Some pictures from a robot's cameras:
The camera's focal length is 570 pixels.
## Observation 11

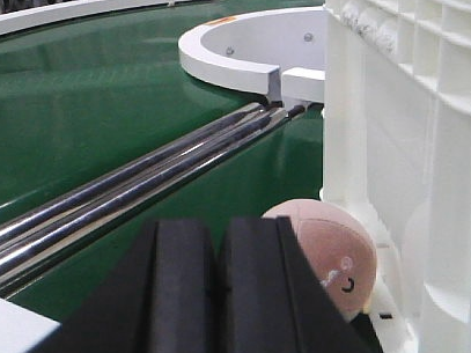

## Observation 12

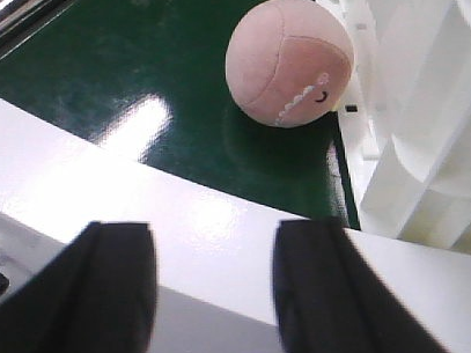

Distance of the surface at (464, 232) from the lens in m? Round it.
0.29
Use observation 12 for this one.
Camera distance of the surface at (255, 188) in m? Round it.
0.35
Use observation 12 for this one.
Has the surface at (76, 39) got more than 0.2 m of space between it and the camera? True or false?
true
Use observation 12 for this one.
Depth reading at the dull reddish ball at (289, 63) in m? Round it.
0.32
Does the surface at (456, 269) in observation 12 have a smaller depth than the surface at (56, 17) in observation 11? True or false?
true
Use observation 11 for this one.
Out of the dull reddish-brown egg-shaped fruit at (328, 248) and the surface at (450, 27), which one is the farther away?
dull reddish-brown egg-shaped fruit at (328, 248)
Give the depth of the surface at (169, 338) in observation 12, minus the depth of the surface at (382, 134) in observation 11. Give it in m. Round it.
-0.05
